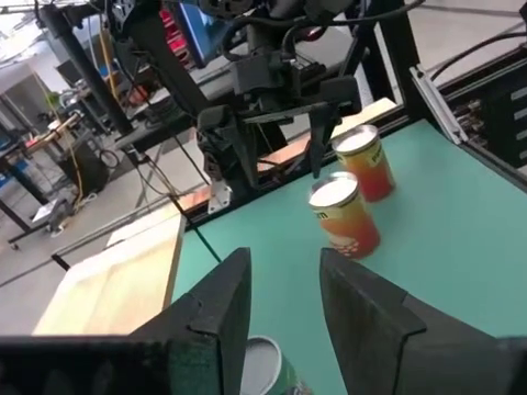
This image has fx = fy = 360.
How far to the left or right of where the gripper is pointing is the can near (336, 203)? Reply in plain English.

To be in line with the can near (336, 203), the fingertips should slide 3.5 inches to the right.

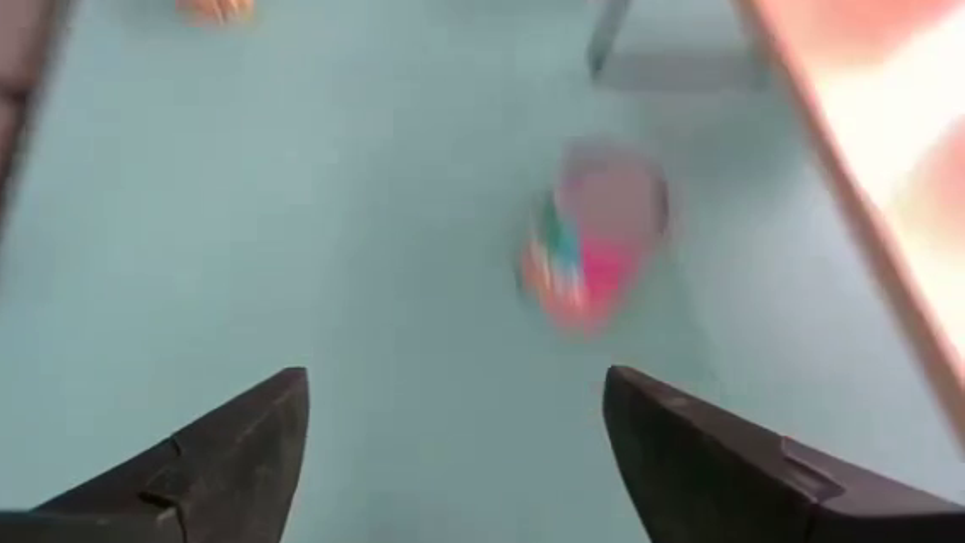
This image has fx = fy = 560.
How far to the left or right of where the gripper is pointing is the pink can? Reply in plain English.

To be in line with the pink can, the fingertips should slide 3.1 inches to the right.

